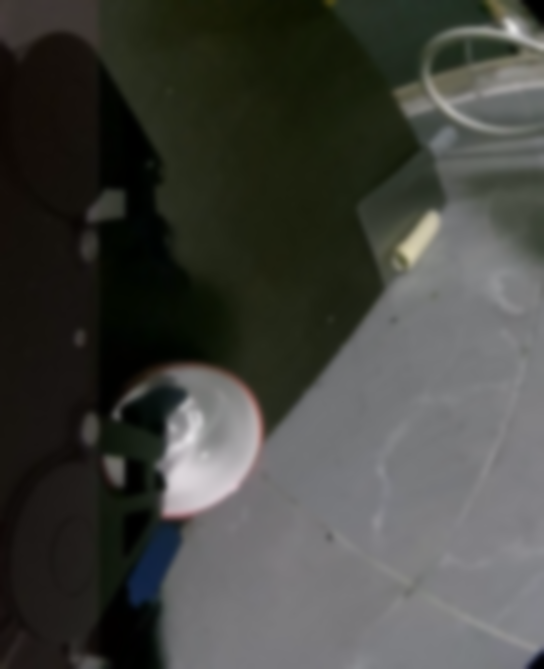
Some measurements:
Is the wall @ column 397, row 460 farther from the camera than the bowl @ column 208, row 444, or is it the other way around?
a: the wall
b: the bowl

b

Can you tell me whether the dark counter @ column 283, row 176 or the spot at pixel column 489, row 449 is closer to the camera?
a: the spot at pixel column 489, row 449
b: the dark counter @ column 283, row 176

a

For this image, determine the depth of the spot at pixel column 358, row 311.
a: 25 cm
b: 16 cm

a

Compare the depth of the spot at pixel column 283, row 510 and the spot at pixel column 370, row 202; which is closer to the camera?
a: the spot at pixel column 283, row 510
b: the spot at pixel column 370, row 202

a

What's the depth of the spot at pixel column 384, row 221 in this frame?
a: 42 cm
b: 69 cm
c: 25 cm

c

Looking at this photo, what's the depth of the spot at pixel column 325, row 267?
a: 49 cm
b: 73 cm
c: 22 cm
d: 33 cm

c

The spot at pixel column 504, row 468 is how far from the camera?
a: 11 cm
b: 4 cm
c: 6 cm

a

